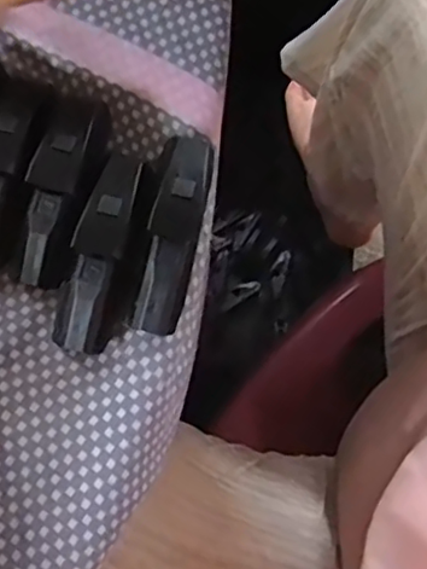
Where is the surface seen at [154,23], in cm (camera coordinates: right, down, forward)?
(-2.4, -10.5, 27.3)

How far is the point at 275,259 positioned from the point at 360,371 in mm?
443

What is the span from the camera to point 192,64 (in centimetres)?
27.1

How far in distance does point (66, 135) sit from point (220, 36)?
78 millimetres

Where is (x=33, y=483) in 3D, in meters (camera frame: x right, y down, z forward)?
(-0.064, 0.069, 0.246)

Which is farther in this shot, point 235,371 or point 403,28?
point 235,371

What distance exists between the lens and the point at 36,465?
24.7 cm

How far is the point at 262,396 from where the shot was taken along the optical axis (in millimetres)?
611

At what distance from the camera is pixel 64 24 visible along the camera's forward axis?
268 millimetres

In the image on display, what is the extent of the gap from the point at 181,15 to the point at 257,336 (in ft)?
2.66

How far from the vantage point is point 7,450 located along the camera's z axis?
0.810ft

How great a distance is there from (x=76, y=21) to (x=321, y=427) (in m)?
0.43

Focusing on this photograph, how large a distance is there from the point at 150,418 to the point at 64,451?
0.03m

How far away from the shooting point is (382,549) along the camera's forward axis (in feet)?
1.00

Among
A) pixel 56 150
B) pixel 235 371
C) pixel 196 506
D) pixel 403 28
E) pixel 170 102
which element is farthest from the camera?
pixel 235 371

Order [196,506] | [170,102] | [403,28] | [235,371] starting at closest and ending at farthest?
1. [170,102]
2. [196,506]
3. [403,28]
4. [235,371]

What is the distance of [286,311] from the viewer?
1.06 m

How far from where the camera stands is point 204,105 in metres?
0.27

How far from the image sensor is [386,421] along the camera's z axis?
1.385ft

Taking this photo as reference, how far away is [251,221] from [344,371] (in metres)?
0.47

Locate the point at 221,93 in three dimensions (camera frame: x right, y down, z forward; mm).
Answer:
(3, -76, 273)

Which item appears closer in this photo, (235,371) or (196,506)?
(196,506)
